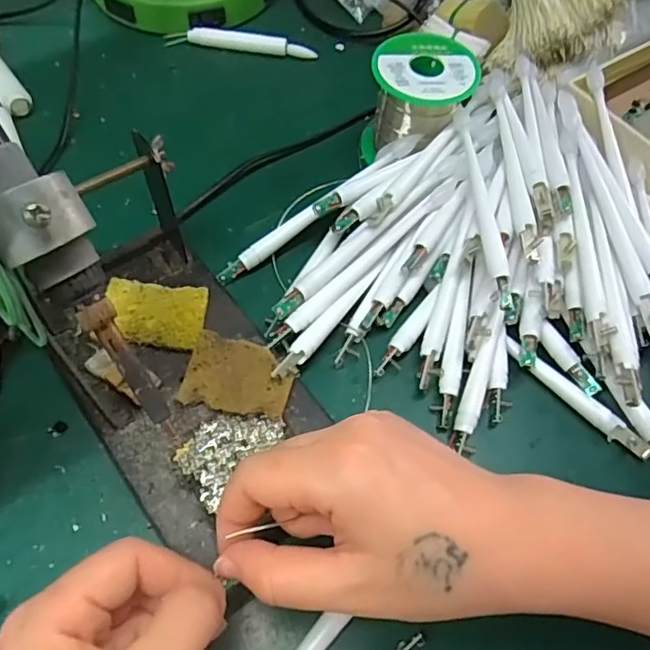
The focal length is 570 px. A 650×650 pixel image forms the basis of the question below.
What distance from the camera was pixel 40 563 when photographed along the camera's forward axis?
27.0cm

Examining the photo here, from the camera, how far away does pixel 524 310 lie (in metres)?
0.328

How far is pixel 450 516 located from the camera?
203 millimetres

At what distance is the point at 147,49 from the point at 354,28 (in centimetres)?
16.7

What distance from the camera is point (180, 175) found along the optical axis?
1.277ft

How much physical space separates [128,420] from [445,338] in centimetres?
17.6

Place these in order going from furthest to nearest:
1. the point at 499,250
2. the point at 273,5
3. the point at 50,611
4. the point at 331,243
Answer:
the point at 273,5 > the point at 331,243 > the point at 499,250 > the point at 50,611

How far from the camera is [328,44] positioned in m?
0.463

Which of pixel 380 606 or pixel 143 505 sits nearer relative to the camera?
pixel 380 606

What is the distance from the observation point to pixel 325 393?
0.323 meters

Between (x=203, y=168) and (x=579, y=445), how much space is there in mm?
294

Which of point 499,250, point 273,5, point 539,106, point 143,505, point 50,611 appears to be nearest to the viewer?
point 50,611

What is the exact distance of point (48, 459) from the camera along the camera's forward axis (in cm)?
29.6

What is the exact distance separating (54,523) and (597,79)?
0.414 meters

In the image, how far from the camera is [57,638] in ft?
0.608

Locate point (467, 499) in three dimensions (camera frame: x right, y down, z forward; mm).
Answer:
(52, 63, 209)

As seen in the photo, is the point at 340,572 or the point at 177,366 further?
the point at 177,366

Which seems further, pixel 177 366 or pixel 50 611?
pixel 177 366

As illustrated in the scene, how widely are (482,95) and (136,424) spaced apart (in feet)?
0.993

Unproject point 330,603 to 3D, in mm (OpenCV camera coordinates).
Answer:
(2, 98, 202)

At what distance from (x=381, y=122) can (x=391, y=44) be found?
1.86 inches

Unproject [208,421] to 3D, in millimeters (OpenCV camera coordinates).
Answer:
(-60, 50, 295)

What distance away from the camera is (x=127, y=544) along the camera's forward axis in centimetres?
21.7
